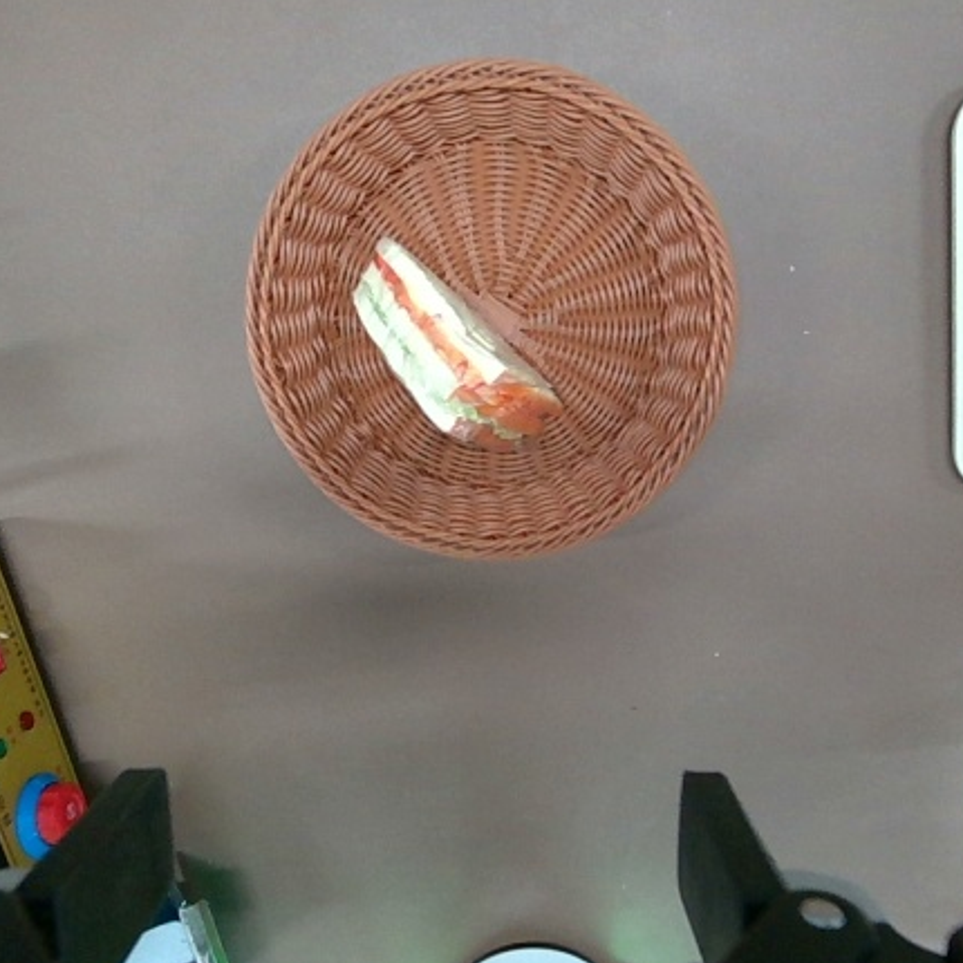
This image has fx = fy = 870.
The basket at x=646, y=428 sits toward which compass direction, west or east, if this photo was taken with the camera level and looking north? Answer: east
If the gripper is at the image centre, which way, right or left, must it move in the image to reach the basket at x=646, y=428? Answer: right
